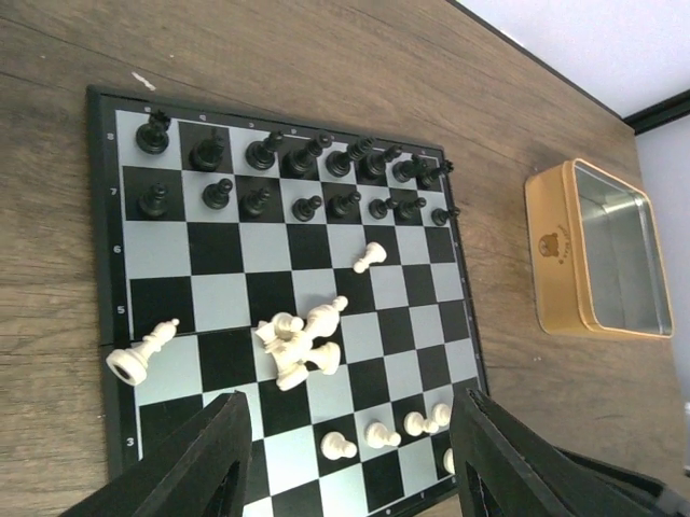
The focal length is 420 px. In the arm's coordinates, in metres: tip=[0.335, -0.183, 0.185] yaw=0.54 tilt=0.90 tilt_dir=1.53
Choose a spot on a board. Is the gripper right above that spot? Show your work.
Board: at (217, 269)
Where the gripper would land: (182, 397)
Error right in the picture ≈ 0.013 m
Error up in the picture ≈ 0.072 m
Picture right, in the arm's axes = (cos(yaw), sin(yaw)) = (cos(0.54), sin(0.54)) = (0.858, 0.514)
Picture up, in the arm's axes = (-sin(yaw), cos(yaw)) = (-0.514, 0.858)
Move = error right × picture right + error up × picture up = 0.013 × (0.858, 0.514) + 0.072 × (-0.514, 0.858) = (-0.026, 0.068) m
Target = tip + move = (0.335, -0.183) + (-0.026, 0.068) = (0.309, -0.115) m
Length of the move = √((-0.026)² + 0.068²) = 0.073 m
Lined up (within 0.02 m)? 0.073 ≥ 0.02, so no
